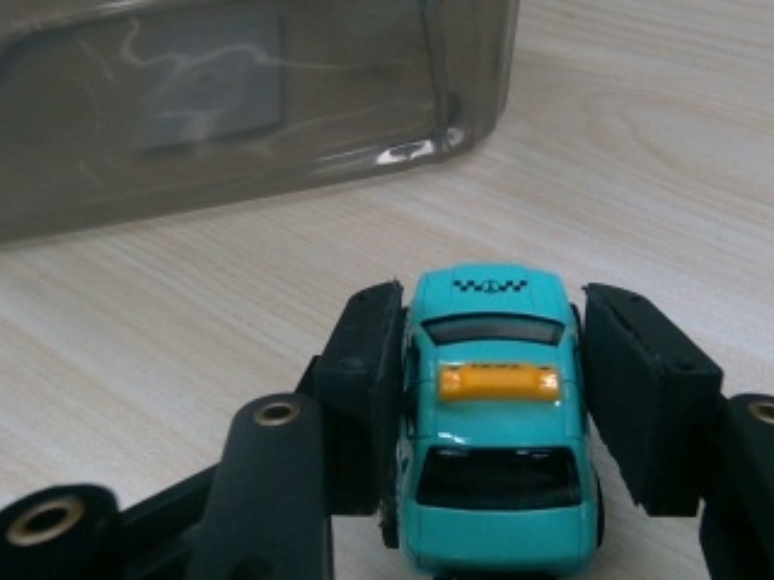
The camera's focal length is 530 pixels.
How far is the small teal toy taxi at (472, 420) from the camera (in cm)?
8.1
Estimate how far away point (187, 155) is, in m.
0.173
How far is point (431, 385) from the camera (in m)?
0.083
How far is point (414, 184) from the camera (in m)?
0.161
